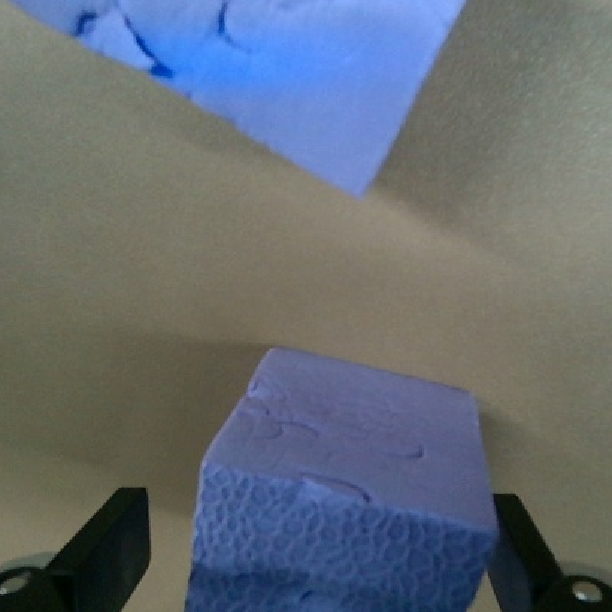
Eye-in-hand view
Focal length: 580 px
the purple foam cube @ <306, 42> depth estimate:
8.4 centimetres
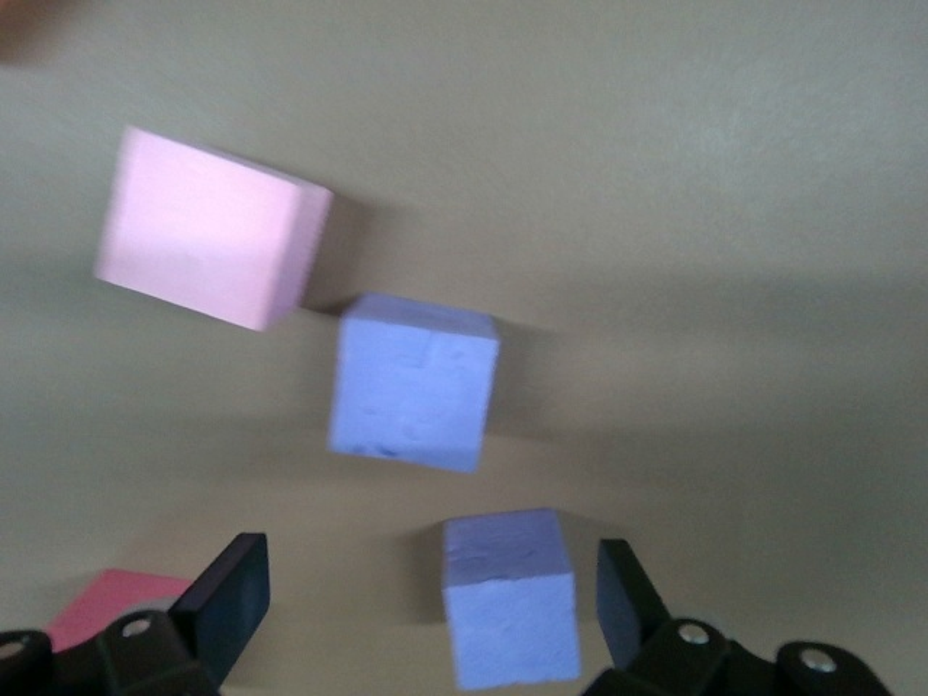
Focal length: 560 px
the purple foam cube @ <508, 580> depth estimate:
25.2 centimetres
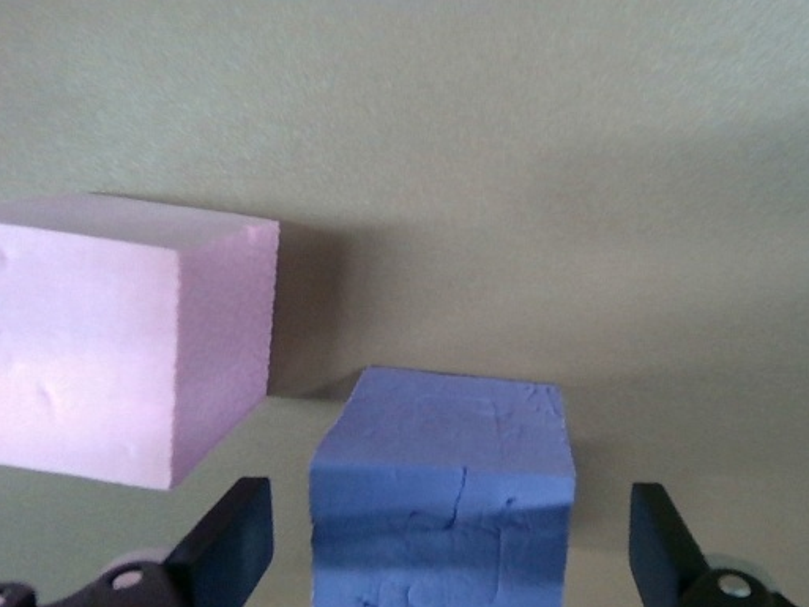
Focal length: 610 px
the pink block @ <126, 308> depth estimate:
13.6 centimetres
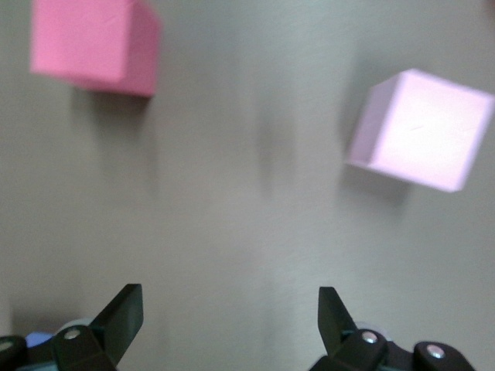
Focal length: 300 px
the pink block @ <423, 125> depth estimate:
19.2 centimetres
